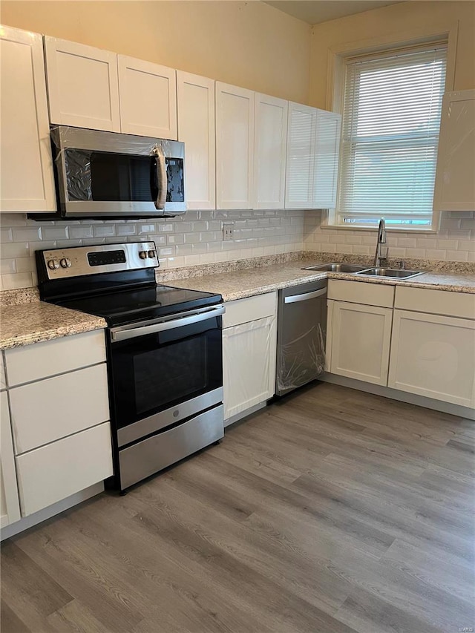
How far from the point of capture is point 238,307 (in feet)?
9.57

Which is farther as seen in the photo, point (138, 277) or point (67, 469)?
point (138, 277)

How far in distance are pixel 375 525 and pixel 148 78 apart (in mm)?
2494

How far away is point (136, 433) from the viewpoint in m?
2.41

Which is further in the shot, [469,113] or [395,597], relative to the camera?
[469,113]

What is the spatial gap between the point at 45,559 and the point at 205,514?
27.9 inches

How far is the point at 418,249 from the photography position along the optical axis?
388cm

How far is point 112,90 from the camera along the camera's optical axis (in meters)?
2.36

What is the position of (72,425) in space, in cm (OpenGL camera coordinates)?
(-74, -49, -215)

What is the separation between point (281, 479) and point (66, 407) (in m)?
1.19

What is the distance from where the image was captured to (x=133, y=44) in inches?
110

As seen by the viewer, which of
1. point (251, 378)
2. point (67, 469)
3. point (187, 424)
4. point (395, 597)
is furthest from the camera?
point (251, 378)

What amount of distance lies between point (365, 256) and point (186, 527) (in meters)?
2.80

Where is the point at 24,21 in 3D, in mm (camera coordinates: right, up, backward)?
(-1023, 1413, -2301)

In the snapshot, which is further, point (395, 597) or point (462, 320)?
point (462, 320)

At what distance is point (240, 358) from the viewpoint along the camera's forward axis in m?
3.03

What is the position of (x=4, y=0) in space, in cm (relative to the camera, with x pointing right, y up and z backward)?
(-108, 146, -222)

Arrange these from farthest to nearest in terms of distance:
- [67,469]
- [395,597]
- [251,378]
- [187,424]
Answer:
[251,378]
[187,424]
[67,469]
[395,597]

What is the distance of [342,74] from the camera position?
4141 mm

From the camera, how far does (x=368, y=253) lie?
13.6 feet

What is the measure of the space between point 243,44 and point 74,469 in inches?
122

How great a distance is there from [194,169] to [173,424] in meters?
1.49

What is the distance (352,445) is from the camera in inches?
115
